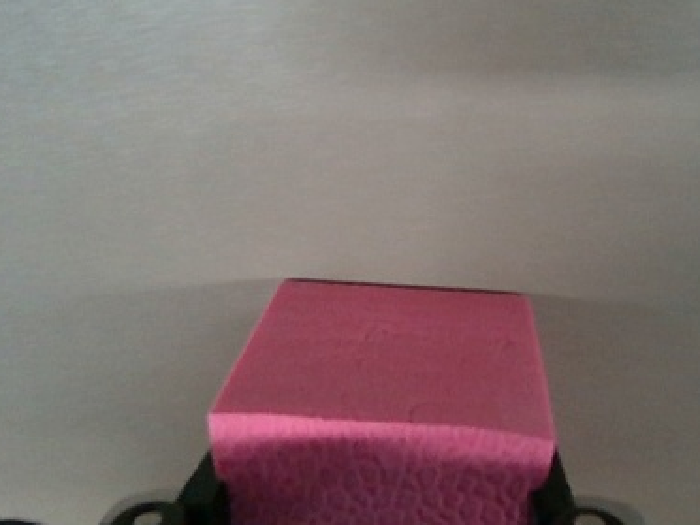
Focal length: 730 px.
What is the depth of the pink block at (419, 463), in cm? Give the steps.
Real size ≈ 6.0 cm
Edges: (215, 463), (548, 463)
Size in the image = 548 − 215 = 333 px
Distance = focal length × real size ÷ size in the image = 730 × 6.0 ÷ 333 = 13.2 cm
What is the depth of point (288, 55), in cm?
16.6
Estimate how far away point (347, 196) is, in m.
0.175
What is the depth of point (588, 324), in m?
0.183
